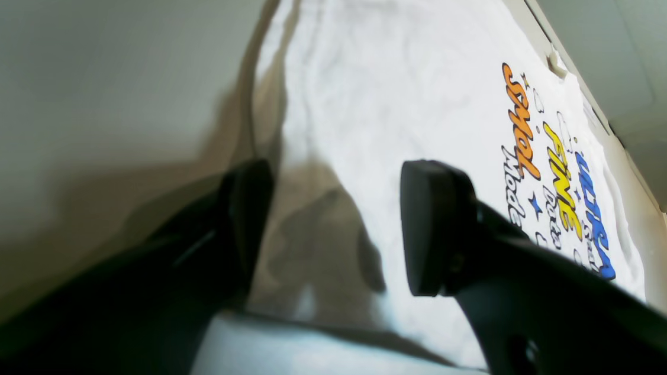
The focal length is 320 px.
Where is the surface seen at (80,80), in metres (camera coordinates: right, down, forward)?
(-0.069, -0.029, 0.089)

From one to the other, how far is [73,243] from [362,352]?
10.2 centimetres

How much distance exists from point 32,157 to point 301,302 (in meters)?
0.086

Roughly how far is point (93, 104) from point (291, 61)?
0.256ft

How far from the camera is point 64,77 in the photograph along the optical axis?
87 millimetres

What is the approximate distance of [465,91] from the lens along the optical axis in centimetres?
24.8

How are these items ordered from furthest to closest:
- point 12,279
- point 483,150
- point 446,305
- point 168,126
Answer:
1. point 483,150
2. point 446,305
3. point 168,126
4. point 12,279

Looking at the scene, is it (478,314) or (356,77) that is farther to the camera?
(356,77)

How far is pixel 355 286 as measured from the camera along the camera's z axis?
0.432ft

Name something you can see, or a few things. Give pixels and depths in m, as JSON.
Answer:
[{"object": "T-shirt", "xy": [407, 69], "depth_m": 0.202}]

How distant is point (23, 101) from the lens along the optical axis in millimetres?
80

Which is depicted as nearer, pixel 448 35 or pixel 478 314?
pixel 478 314

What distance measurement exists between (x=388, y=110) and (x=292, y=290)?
11.2 cm

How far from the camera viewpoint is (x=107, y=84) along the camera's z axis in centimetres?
9.3

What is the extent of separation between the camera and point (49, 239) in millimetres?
78

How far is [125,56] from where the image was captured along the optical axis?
9.8 cm

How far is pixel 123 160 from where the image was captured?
91 millimetres

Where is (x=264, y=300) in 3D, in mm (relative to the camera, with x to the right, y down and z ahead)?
(-23, 38, 107)
